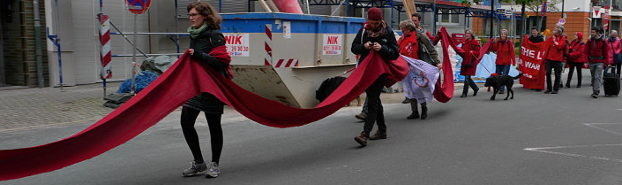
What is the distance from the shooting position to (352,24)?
11.6 metres

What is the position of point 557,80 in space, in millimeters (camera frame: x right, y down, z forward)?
(5782, -290, 14205)

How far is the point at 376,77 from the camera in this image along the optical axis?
726 centimetres

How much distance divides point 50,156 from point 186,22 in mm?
12772

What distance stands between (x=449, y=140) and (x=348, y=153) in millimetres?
1577

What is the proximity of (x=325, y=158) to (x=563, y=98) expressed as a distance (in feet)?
27.1

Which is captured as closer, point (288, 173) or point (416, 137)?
point (288, 173)

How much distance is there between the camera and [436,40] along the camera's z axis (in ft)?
35.4

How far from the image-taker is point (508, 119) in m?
9.56

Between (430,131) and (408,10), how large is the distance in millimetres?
11780

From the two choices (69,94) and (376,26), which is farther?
(69,94)

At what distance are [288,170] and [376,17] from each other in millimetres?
2221

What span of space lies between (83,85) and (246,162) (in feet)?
30.0

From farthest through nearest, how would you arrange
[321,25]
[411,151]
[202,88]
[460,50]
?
[460,50], [321,25], [411,151], [202,88]

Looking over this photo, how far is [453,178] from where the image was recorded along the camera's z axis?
5.66 meters

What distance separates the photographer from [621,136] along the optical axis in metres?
8.11

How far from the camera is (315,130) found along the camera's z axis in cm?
841

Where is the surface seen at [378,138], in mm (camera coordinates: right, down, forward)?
(862, 582, 7686)

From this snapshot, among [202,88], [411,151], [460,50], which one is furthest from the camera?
[460,50]

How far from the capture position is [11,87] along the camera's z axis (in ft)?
43.2

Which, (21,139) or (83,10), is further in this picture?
(83,10)

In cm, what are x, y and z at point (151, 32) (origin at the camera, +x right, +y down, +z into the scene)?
(-418, -157, 1586)

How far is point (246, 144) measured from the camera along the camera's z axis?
7.38m
